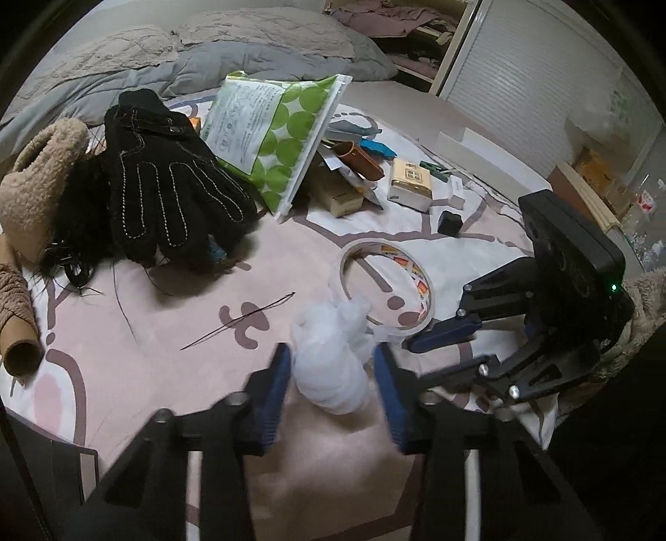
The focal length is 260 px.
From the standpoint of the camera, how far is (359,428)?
13.4 centimetres

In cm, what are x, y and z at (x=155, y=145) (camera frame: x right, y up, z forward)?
(-14.7, 11.7, 15.3)

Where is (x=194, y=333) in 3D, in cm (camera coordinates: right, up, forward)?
(-8.7, -3.1, 14.6)

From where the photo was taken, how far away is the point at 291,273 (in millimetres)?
191

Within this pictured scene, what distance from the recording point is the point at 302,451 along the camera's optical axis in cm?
12.0

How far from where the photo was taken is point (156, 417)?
6.4cm

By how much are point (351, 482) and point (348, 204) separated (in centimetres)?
23.2

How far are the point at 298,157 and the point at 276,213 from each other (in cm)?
5.6

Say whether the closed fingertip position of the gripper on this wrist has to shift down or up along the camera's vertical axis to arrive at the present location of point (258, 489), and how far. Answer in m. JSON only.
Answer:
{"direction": "down", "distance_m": 0.075}

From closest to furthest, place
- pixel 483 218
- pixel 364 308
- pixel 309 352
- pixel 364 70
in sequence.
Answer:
pixel 309 352 → pixel 364 308 → pixel 483 218 → pixel 364 70

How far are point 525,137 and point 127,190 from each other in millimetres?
1325

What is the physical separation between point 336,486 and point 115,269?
0.723ft

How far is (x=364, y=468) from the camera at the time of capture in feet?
0.39

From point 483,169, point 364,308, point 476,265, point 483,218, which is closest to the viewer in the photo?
point 364,308

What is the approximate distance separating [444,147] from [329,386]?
21.48 inches

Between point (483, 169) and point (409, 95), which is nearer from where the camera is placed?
point (483, 169)

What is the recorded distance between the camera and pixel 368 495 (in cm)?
10.8

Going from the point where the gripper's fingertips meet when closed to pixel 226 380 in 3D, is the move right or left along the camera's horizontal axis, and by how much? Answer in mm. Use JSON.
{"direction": "left", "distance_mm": 61}

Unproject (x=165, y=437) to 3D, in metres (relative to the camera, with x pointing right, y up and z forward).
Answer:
(-0.051, -0.047, 0.056)

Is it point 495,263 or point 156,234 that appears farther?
point 495,263

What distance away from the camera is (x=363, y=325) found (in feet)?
0.47

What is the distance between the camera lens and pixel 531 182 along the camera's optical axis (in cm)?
50.8

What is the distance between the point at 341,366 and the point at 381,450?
0.218ft

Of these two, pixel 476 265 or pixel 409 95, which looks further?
pixel 409 95

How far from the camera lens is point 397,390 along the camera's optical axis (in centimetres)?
8.6

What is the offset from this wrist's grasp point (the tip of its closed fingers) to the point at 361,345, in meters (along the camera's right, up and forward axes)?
(0.018, 0.001, 0.010)

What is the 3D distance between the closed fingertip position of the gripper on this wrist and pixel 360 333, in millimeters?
22
